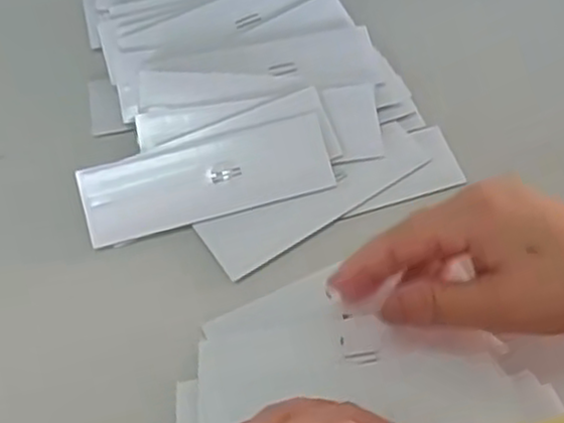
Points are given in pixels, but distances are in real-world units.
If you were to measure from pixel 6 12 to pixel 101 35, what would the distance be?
0.13m

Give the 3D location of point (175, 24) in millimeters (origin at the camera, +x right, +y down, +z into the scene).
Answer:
(-66, -117, 468)

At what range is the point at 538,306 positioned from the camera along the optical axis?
29.9 cm

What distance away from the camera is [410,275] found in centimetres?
36.7

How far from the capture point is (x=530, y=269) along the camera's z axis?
0.30 m

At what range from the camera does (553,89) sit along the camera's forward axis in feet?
2.30

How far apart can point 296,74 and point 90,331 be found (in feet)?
0.62

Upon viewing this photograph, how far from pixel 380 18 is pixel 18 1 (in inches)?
14.37

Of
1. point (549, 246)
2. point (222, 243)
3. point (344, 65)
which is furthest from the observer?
point (344, 65)

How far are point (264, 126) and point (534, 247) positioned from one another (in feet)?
0.59

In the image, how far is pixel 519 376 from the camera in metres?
0.36

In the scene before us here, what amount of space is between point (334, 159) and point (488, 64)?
38.0 cm

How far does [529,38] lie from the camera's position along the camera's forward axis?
2.335 feet

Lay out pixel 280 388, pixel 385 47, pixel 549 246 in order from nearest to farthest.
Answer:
pixel 549 246 → pixel 280 388 → pixel 385 47

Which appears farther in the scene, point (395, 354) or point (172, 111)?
point (172, 111)

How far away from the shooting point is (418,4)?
0.76m

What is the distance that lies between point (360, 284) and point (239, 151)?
11.6 cm

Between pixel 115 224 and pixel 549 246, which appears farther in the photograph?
pixel 115 224

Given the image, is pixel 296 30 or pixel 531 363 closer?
pixel 531 363

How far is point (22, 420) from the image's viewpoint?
37.2 cm

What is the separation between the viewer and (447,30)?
0.75m

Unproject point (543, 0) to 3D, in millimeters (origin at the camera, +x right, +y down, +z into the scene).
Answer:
(248, -201, 695)

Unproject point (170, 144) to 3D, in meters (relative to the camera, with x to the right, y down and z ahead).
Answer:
(-0.062, -0.037, 0.418)
